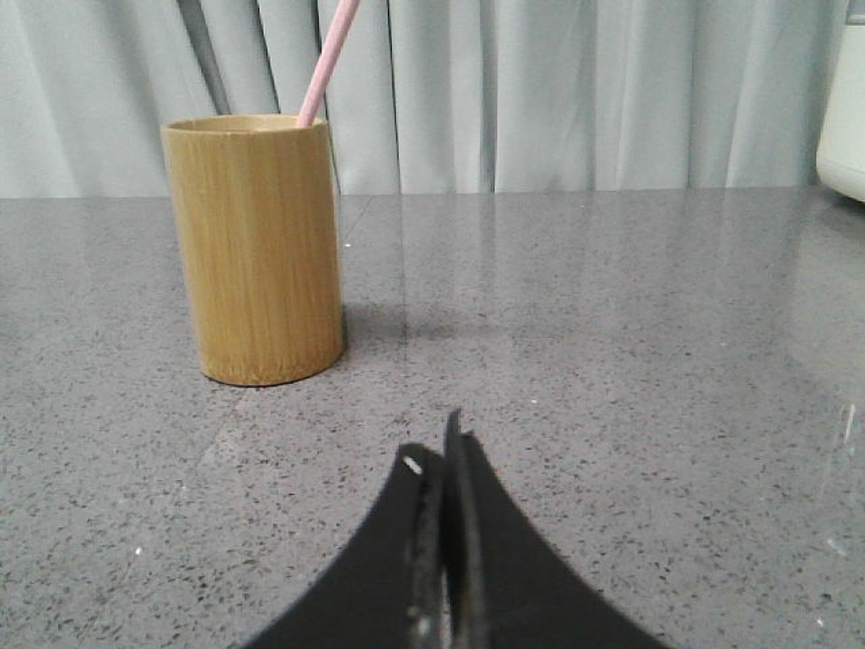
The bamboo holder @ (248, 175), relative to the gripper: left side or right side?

Left

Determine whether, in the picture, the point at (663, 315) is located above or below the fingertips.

Above

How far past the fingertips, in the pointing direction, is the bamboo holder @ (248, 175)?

Roughly 21.1 cm

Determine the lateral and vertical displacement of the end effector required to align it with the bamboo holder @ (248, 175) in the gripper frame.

Left by 8.8 cm; up by 2.1 cm

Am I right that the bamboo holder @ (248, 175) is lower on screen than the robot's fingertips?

No

